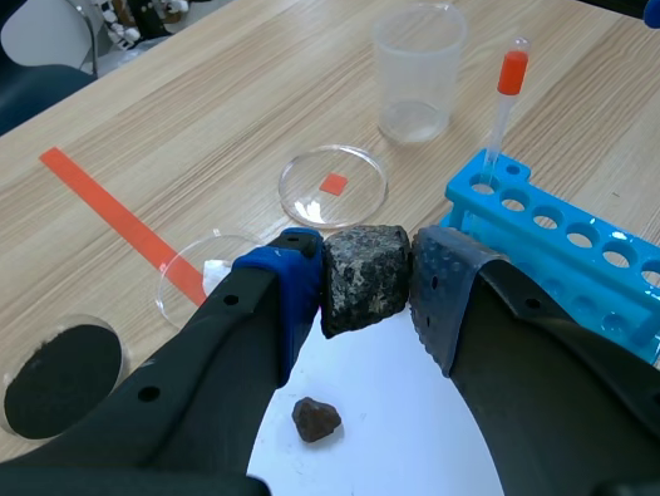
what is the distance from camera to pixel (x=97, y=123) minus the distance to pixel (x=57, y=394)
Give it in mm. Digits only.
169
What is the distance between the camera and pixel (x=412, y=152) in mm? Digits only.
445
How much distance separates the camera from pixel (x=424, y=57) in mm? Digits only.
374
